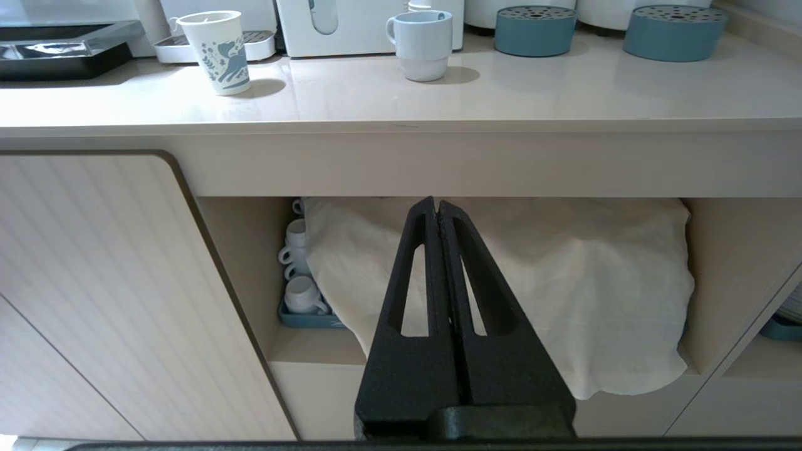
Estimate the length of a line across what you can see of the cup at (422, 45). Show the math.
Real span ≈ 7.3 cm
Opposite edges: (395, 45), (452, 45)
Span in the image = 452 − 395 = 57 px
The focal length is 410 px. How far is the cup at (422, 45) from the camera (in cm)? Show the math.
Distance = focal length × real span / span in the image = 410 × 7.3 / 57 = 52.5 cm
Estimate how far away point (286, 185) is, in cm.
51.9
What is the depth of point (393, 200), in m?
0.826
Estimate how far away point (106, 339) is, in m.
0.747
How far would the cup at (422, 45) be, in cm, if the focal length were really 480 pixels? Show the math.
Distance = focal length × real span / span in the image = 480 × 7.3 / 57 = 61.5 cm
